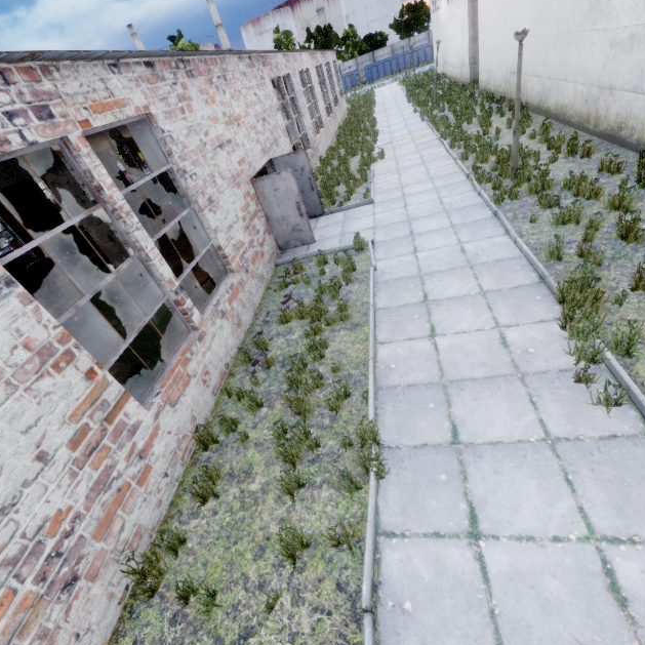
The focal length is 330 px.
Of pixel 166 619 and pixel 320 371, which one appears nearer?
pixel 166 619

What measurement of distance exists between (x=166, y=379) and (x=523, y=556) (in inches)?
189

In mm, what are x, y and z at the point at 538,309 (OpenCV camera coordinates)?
(3523, -218, 5365)

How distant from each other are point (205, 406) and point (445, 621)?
169 inches

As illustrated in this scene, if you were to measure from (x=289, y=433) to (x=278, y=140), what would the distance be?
415 inches

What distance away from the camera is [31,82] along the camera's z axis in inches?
142

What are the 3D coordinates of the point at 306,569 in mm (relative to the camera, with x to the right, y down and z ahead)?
(-177, 2631, 3506)

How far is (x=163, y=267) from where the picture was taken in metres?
5.17

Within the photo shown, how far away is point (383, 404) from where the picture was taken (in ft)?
15.8

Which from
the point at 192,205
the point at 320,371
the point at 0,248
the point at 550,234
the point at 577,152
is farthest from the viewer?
the point at 0,248

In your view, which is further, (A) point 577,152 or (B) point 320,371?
(A) point 577,152

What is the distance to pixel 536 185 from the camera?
8.16m

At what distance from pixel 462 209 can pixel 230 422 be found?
7.94 m

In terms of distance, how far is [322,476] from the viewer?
13.9 feet

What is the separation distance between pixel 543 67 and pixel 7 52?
53.4 feet

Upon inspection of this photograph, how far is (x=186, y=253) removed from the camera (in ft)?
41.4

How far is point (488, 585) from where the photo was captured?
3000 millimetres

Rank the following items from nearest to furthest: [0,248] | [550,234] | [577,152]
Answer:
[550,234]
[577,152]
[0,248]

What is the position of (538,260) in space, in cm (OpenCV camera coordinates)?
(414, -118, 630)

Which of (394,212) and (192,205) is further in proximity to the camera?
(394,212)

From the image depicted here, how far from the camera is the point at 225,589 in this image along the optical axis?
3.58 metres

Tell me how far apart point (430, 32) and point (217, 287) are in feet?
217

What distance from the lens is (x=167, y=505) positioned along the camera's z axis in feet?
14.9
